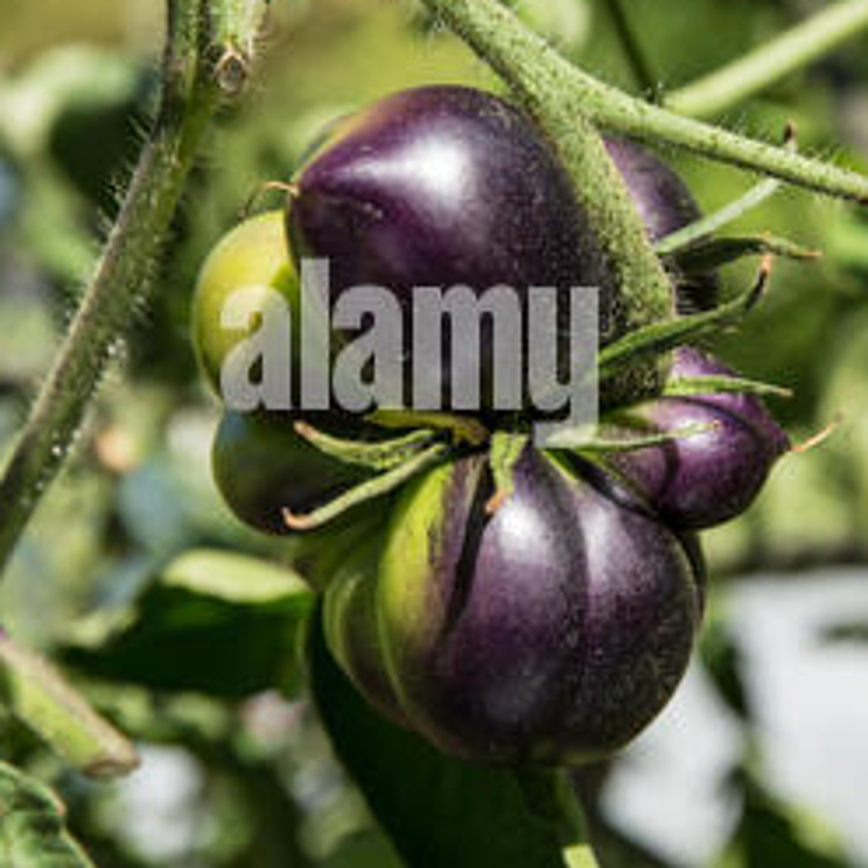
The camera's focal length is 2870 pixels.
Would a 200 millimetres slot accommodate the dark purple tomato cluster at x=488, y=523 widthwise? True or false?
True.
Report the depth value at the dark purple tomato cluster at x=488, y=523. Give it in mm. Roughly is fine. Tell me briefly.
About 363 millimetres from the camera.
